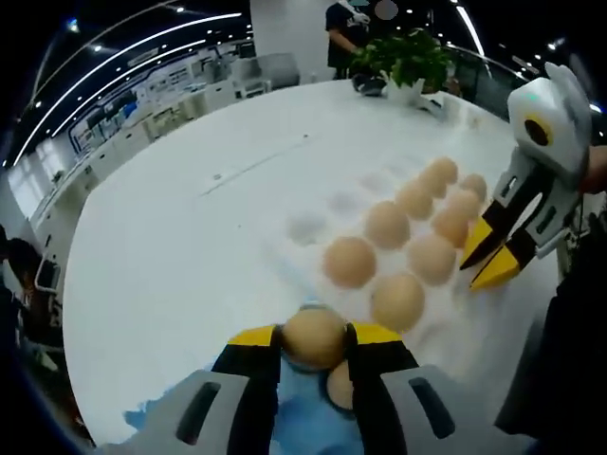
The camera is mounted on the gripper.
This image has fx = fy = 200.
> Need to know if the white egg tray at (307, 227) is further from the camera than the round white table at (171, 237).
no
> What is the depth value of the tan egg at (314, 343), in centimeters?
Roughly 9.4 centimeters from the viewpoint.
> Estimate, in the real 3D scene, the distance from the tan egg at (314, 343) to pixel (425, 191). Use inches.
Straight line: 7.5 inches.
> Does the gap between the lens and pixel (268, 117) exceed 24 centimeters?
yes
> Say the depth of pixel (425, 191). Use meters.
Depth: 0.194 meters.
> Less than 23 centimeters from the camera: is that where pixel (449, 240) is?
yes
